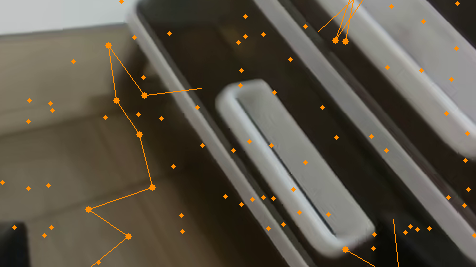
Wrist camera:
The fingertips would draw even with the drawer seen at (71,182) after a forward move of 26.0cm.
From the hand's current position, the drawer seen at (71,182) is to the left.
